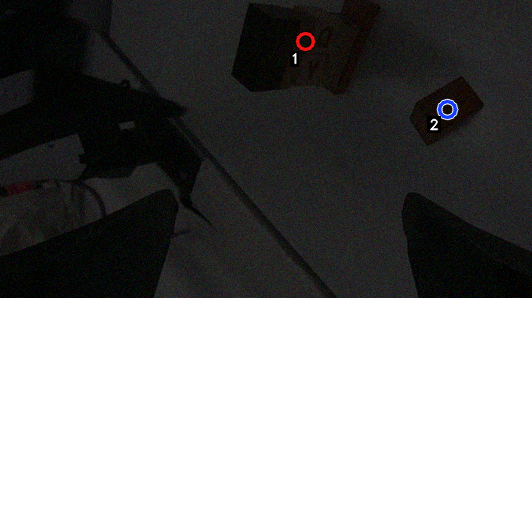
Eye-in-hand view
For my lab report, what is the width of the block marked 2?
Looks like 0.032 meters.
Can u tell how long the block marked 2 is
Around 0.054 meters, longest side.
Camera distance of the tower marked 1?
Somewhere near 0.312 meters.
